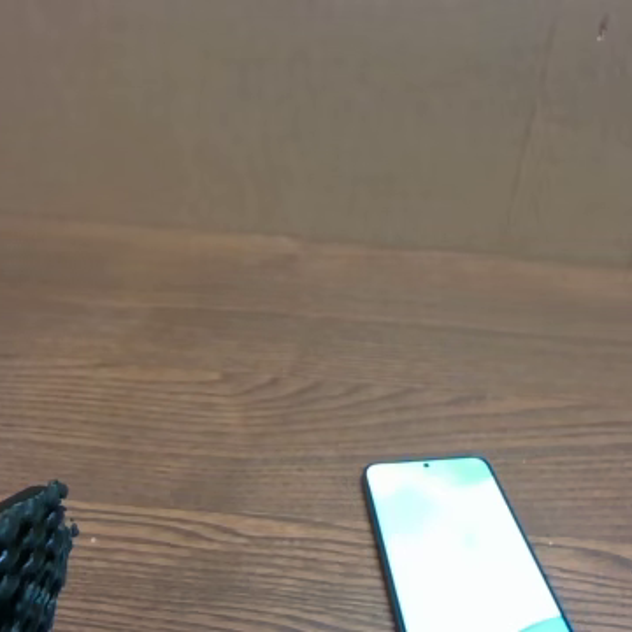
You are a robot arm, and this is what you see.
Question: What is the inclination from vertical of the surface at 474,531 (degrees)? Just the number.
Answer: 90

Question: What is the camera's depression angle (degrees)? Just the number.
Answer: 31

